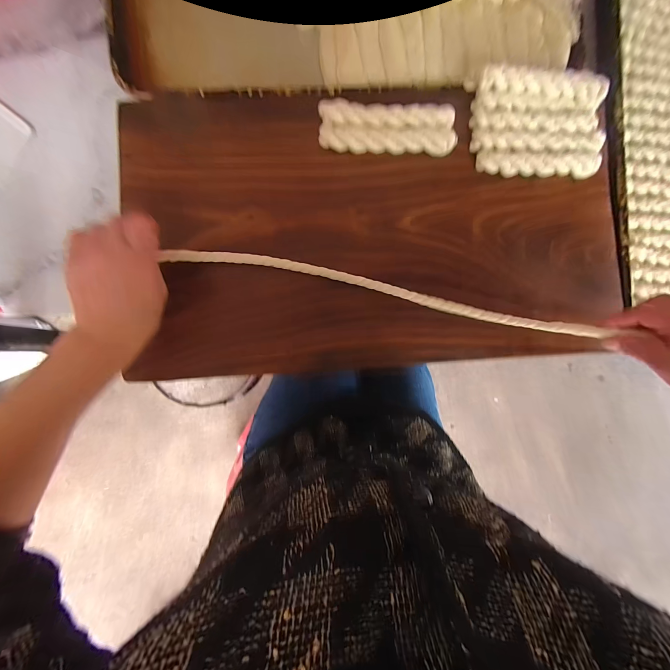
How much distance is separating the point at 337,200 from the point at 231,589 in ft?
1.176

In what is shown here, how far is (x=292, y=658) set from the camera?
0.114 m

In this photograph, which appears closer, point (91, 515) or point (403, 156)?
point (403, 156)

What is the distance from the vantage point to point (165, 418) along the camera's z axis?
3.633 ft

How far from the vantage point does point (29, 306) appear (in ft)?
1.189

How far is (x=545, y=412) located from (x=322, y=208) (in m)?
1.396

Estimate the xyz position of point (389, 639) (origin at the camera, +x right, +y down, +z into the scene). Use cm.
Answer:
(2.4, 13.3, 12.6)

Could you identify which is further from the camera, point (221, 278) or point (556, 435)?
point (556, 435)

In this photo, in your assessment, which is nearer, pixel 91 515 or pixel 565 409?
pixel 91 515

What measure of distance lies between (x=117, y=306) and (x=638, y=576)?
6.641 ft

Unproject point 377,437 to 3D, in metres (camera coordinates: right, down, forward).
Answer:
(0.059, 0.142, 0.400)

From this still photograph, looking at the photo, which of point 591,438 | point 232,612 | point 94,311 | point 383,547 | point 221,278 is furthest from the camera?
point 591,438

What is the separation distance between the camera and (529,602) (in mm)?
135

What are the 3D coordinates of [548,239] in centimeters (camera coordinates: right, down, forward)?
(27.4, -12.3, 37.1)

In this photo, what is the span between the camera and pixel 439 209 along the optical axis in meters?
0.358

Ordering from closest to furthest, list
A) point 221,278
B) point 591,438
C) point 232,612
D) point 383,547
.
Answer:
point 232,612 < point 383,547 < point 221,278 < point 591,438

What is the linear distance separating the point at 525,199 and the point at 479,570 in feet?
1.337

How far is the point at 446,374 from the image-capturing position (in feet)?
3.925

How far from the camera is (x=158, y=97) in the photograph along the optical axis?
0.342 metres

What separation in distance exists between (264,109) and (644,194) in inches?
21.24

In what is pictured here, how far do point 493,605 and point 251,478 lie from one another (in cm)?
31.8

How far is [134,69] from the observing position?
34.6 cm

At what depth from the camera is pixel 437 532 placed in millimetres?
161
